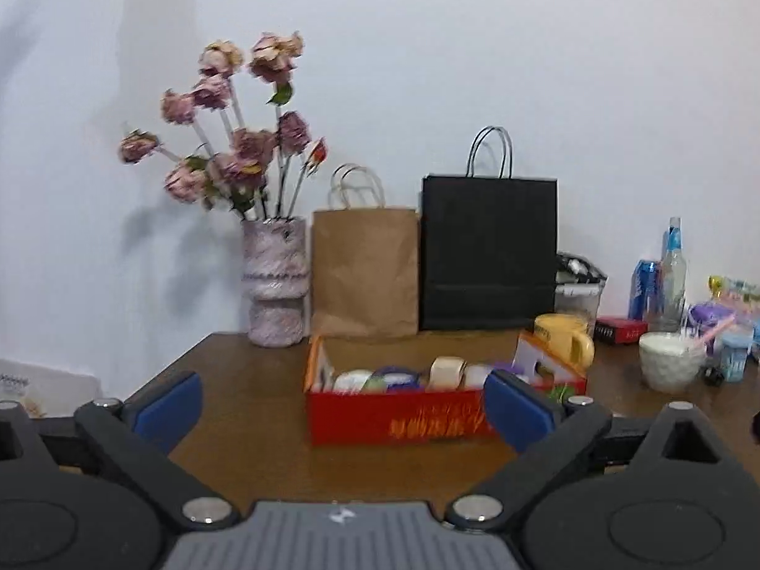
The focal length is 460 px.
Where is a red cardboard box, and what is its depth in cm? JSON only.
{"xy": [416, 416], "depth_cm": 47.7}
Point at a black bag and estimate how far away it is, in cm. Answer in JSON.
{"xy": [489, 232], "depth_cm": 81.3}
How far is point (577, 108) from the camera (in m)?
0.876
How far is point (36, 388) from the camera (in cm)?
104.9
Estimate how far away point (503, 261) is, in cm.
81.3
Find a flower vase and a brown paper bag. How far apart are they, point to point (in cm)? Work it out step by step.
Flower vase: pixel (276, 263), depth ≈ 83.6 cm
Brown paper bag: pixel (365, 252), depth ≈ 88.3 cm
Difference across the image ≈ 16.5 cm
Depth difference = 88.3 - 83.6 = 4.7 cm
Total distance = √(difference across the image² + depth difference²) = √(16.5² + 4.7²) = 17.2 cm
